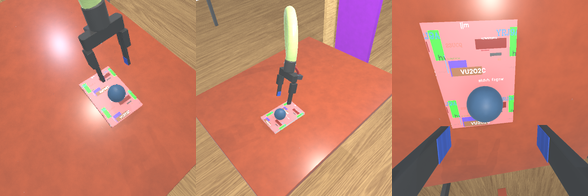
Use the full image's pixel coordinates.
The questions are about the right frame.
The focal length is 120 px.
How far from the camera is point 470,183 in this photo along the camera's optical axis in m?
1.808

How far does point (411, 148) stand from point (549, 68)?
40.0 cm

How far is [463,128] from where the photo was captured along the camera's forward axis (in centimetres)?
31.8

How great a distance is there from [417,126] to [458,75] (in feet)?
0.577

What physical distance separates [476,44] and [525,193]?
2.754 m

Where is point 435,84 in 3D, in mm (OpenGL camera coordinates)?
(-109, 27, -252)

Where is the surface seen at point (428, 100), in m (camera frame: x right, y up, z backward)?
(-0.130, -0.004, -0.269)

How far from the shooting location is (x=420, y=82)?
0.249m

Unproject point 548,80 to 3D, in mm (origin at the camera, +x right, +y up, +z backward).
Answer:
(129, 39, -262)

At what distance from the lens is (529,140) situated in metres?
0.363

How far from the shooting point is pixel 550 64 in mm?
243

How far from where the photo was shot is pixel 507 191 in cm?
206.2

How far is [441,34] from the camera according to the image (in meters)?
0.195

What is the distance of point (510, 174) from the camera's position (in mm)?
1783

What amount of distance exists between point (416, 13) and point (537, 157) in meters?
0.486

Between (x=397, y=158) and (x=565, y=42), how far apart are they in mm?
506

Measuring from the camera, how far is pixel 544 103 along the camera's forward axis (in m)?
0.295
